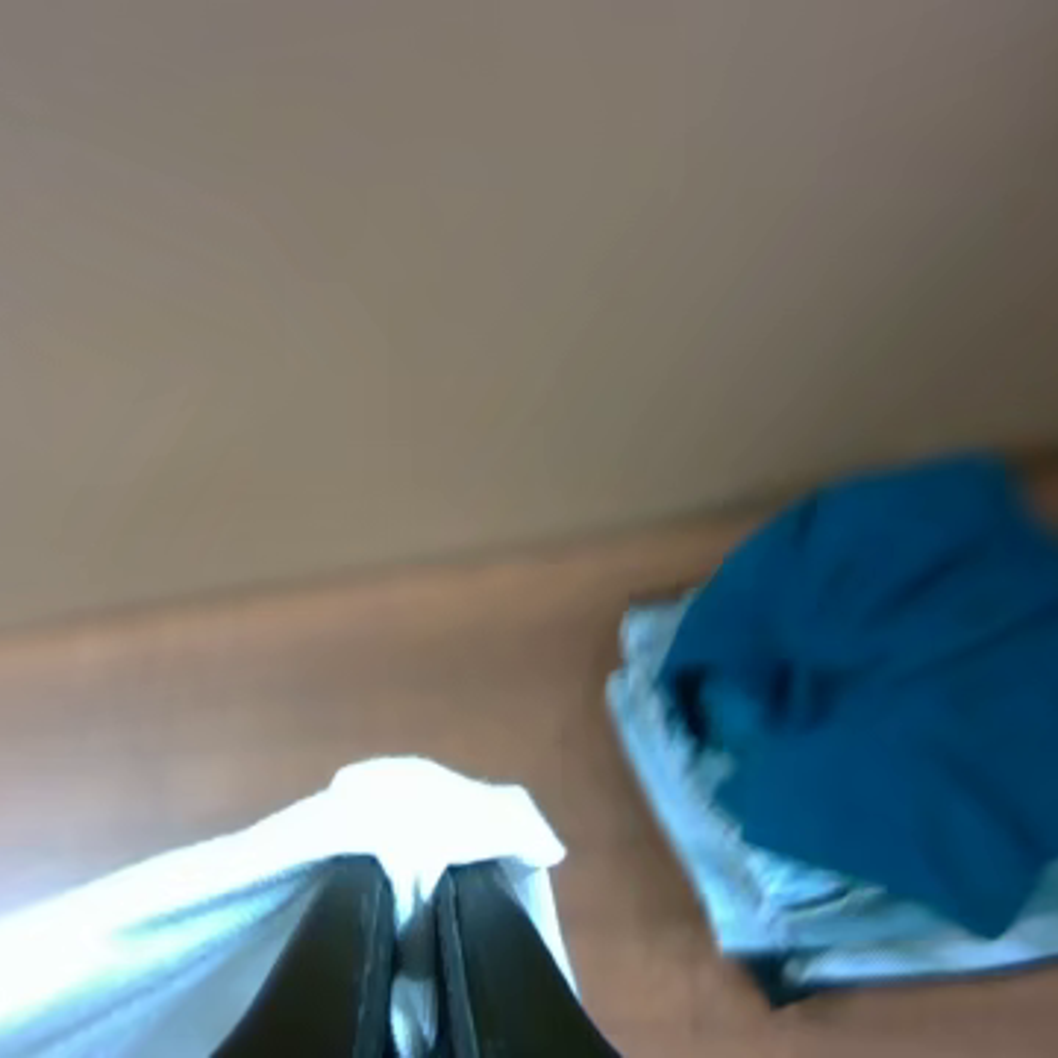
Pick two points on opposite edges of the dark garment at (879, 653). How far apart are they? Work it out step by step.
True size ~ 22.3 cm
Edges: (775, 522), (1047, 865)
Apparent size = sqrt((1047 - 775)**2 + (865 - 522)**2) = 438 px
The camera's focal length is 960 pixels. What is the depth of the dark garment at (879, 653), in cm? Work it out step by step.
Distance = focal length * true size / apparent size = 960 * 22.3 / 438 = 48.9 cm
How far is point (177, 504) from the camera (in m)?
0.691
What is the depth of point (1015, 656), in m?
0.473
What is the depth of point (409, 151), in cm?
46.9
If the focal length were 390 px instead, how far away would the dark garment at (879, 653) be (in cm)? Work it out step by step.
Distance = focal length * true size / apparent size = 390 * 22.3 / 438 = 19.9 cm
